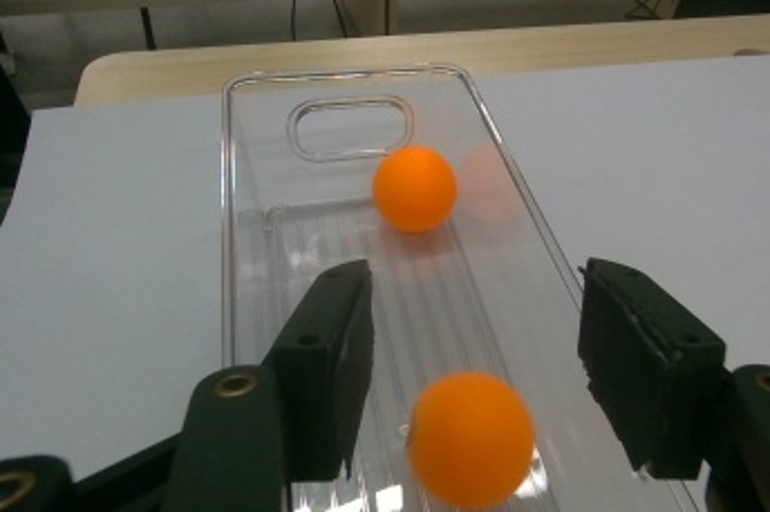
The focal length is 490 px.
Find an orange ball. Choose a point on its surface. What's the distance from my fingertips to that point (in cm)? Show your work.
Where the fingertips would meet: pixel (471, 300), depth ≈ 11.4 cm
Orange ball: pixel (471, 441), depth ≈ 14.7 cm
Forward = object depth - fingertip depth = 14.7 - 11.4 = 3.3 cm
Right of the fingertips ≈ 0.3 cm
Down from the fingertips ≈ 4.5 cm
Straight-line distance = √(forward² + right² + down²) = √(3.3² + 0.3² + 4.5²) = 5.6 cm
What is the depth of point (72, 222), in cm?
23.6
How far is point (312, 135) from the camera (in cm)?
28.2
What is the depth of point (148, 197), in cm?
24.9
